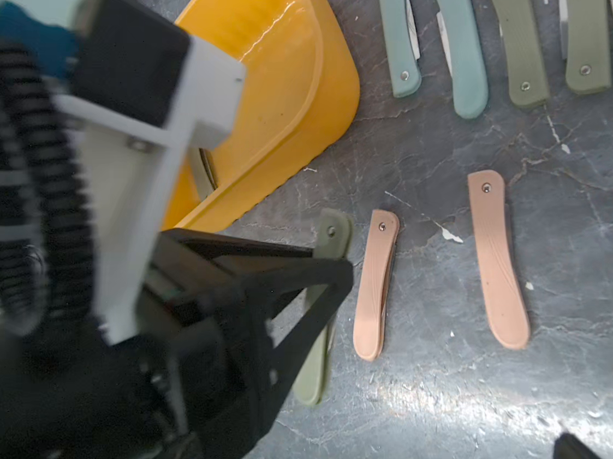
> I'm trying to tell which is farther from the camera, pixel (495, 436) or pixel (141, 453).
pixel (495, 436)
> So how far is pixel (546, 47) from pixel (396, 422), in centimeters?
approx. 25.9 cm
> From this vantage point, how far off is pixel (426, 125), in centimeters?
approx. 25.4 cm
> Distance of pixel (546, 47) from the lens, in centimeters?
approx. 19.5 cm
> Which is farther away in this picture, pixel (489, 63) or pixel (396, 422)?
pixel (396, 422)
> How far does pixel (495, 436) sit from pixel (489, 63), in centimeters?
approx. 22.5 cm
